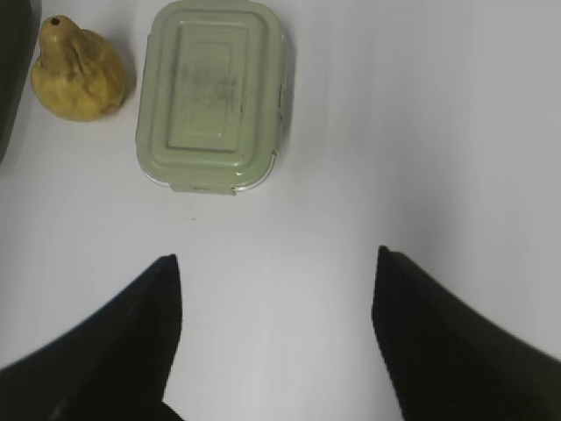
The camera sees pixel (246, 364) at a depth of 13.4 inches.
The distance between the lens and pixel (368, 135) is 14.3 inches.
Measured from the camera, pixel (469, 285) is 13.2 inches away.
